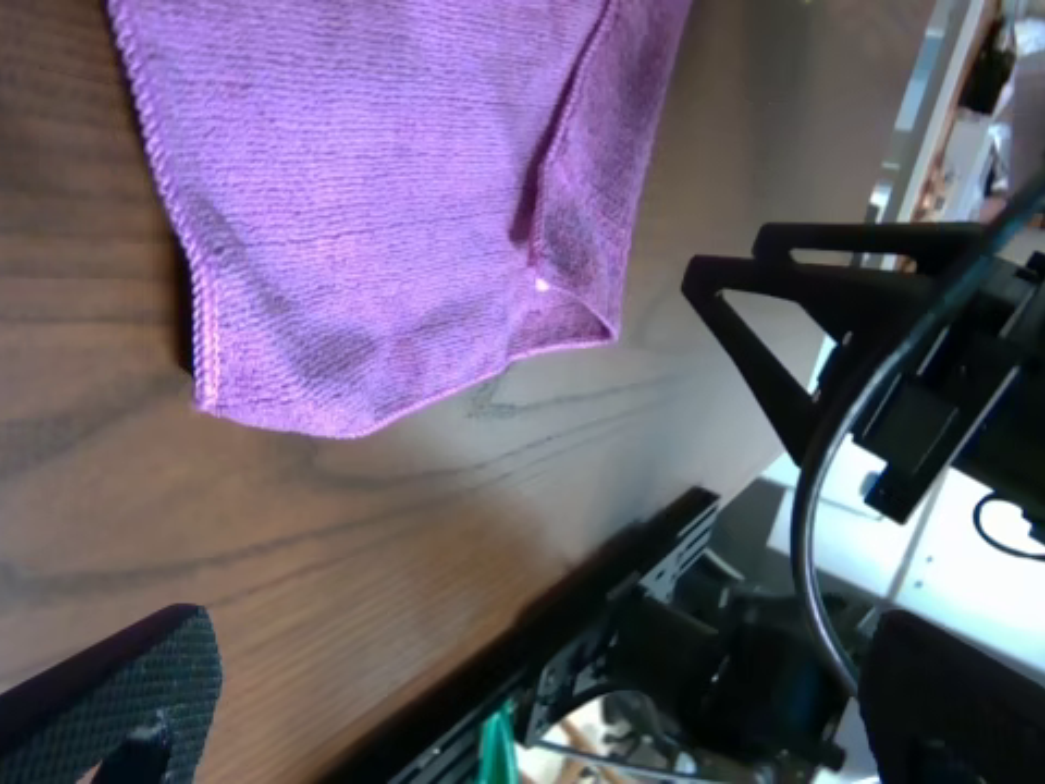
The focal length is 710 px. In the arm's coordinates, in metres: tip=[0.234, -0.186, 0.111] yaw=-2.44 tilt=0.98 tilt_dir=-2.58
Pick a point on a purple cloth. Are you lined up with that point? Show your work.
Purple cloth: at (399, 142)
Going straight down, the gripper lands at: (61, 370)
Offset right in the picture ≈ 0.105 m
Offset up in the picture ≈ 0.029 m
Picture right, in the arm's axes = (cos(yaw), sin(yaw)) = (cos(-2.44), sin(-2.44)) = (-0.764, -0.645)
Picture up, in the arm's axes = (-sin(yaw), cos(yaw)) = (0.645, -0.764)
Move = offset right * picture right + offset up * picture up = 0.105 * (-0.764, -0.645) + 0.029 * (0.645, -0.764) = (-0.062, -0.090) m
New position = tip + move = (0.234, -0.186) + (-0.062, -0.090) = (0.172, -0.276) m
Distance to move = sqrt((-0.062)^2 + (-0.090)^2) = 0.109 m
Lined up (within 0.02 m)? 0.109 >= 0.02, so no
